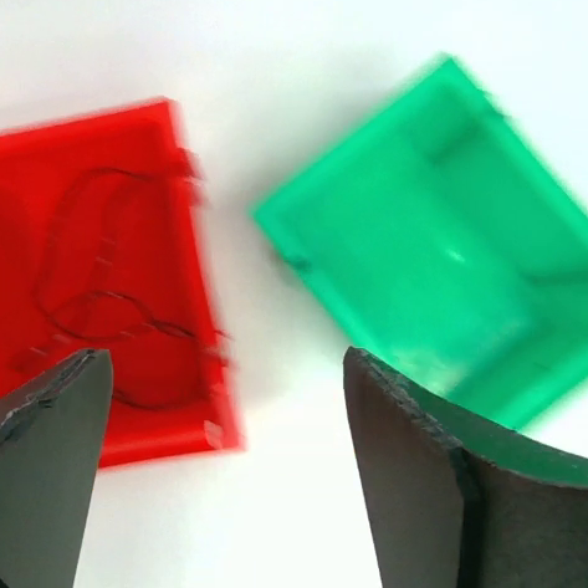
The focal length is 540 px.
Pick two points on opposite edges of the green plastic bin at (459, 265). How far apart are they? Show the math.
Physical size ≈ 16.9 cm
Edge pixels: (350, 135), (568, 392)
Size in pixels = √((568 - 350)² + (392 - 135)²) = 337 px
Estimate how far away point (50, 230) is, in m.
0.330
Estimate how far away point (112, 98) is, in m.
0.334
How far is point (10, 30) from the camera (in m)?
0.340
